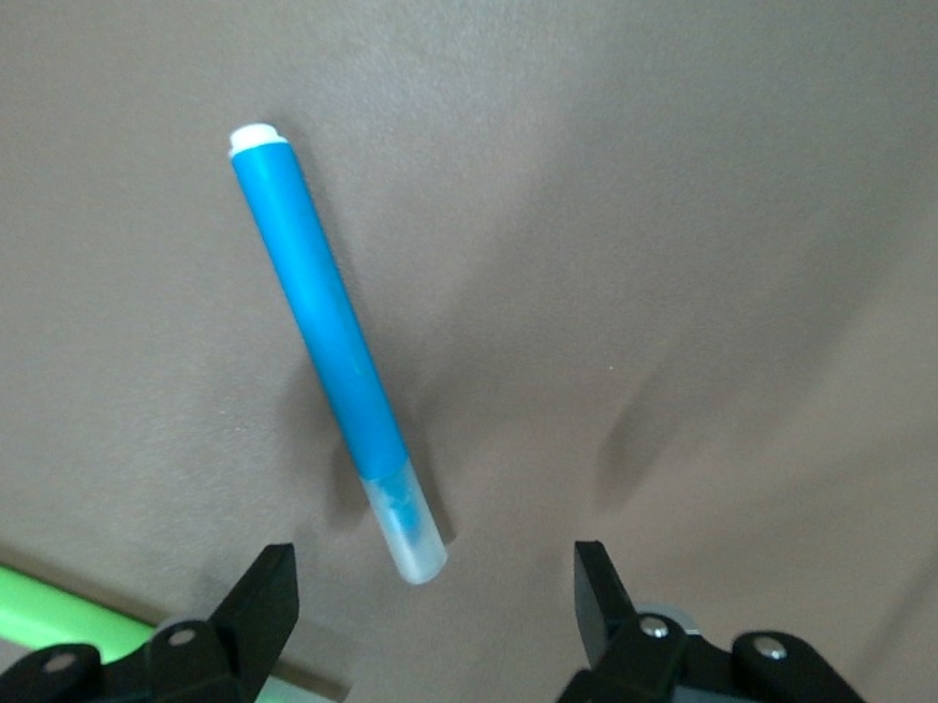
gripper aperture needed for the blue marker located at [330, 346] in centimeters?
1.5 cm

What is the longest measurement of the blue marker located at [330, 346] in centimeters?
13.3 cm

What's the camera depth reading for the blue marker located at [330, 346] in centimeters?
15.1 cm

